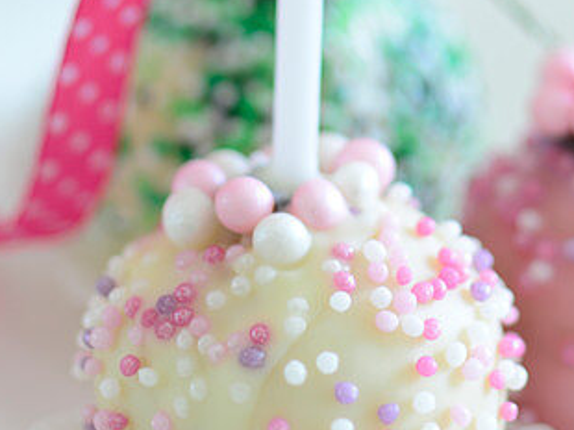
depth of the white chocolate cake pop at column 304, row 347
Report lengths in cm. approximately 30.9 cm
What's the distance between the white chocolate cake pop at column 304, row 347 and the green sprinkled cake pop at column 232, row 71 in cm? approximately 5.1 cm
How far off is the green sprinkled cake pop at column 232, row 71 from whoever took this picture in cm? approximately 35.1 cm
